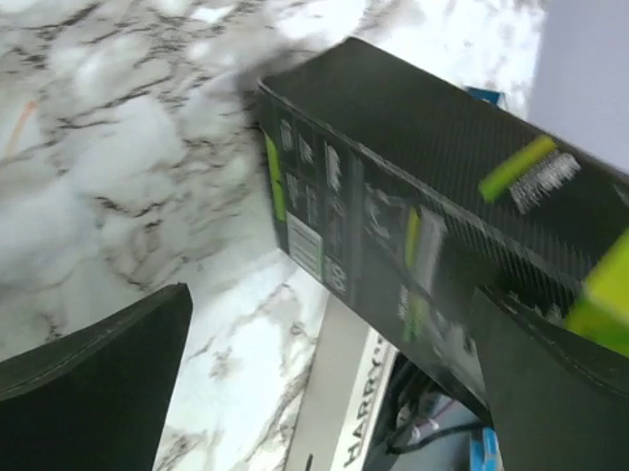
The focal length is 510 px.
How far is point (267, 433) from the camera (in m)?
0.30
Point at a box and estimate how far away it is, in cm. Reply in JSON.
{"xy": [418, 195], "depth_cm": 15.9}
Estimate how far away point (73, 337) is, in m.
0.10
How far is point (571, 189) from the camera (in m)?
0.15
